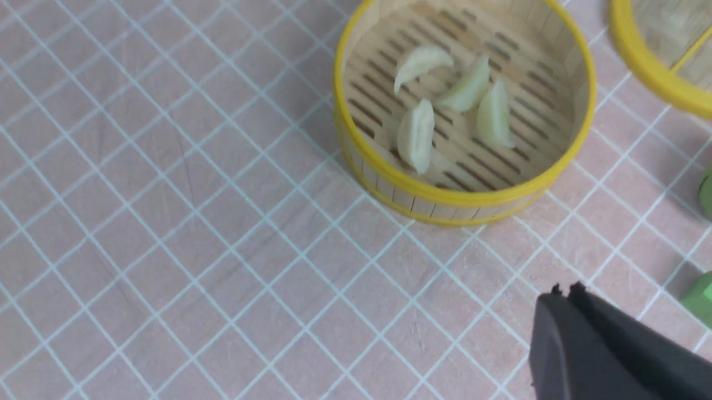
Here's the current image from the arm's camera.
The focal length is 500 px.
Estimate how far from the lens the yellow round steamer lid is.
around 48.4 cm
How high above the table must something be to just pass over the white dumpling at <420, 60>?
around 5.4 cm
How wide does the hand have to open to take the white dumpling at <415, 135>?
around 3.0 cm
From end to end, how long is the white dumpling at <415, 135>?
around 5.2 cm
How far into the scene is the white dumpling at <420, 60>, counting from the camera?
around 45.0 cm
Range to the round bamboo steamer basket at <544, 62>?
around 47.1 cm
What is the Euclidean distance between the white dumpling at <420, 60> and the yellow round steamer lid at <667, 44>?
around 24.3 cm
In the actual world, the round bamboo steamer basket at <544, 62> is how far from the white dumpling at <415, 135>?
around 15.4 cm
